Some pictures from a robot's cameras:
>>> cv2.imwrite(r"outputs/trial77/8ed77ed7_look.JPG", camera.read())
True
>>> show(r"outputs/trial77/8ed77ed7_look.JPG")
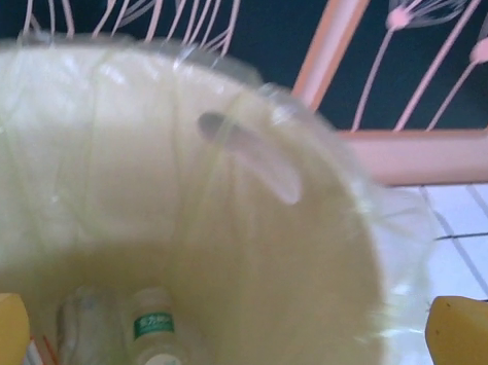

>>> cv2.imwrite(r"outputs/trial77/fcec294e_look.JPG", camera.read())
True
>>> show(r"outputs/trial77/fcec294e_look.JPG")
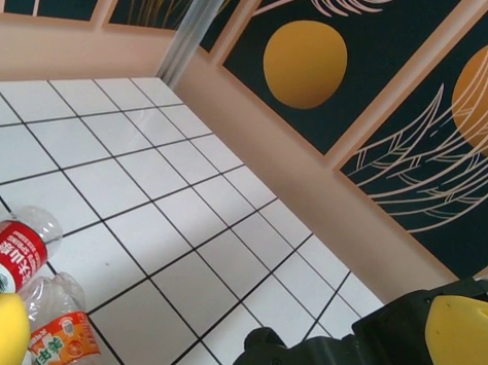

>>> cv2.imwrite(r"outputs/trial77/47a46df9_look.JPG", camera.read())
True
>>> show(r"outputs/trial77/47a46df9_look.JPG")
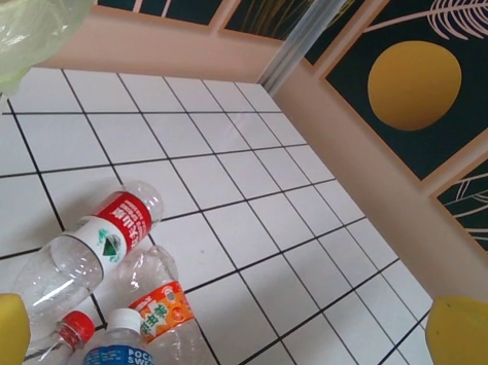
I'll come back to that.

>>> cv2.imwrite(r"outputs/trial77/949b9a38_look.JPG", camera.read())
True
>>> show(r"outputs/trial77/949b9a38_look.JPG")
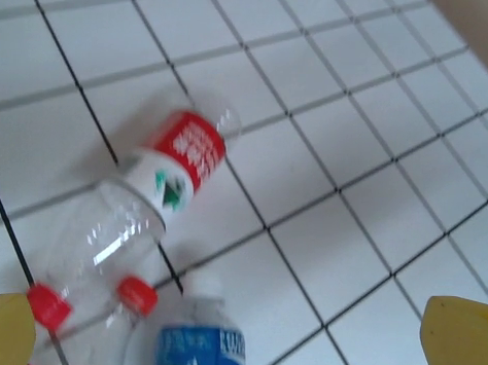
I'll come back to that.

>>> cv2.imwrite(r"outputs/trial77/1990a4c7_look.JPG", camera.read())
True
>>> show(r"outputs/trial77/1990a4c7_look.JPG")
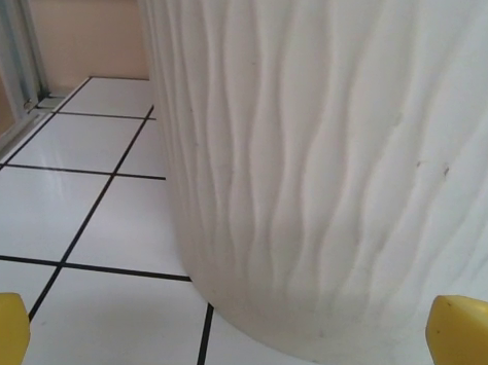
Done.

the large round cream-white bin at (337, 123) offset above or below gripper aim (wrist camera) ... Up 3cm
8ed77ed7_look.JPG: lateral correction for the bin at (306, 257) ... Right
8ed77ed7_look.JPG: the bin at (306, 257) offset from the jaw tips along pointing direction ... 12cm
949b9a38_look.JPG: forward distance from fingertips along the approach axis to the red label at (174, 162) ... 21cm
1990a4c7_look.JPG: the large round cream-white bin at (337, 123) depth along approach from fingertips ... 5cm
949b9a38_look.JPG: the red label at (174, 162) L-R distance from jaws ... Left 4cm
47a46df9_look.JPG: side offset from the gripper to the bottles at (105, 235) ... Left 12cm
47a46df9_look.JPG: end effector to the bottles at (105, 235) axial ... 26cm
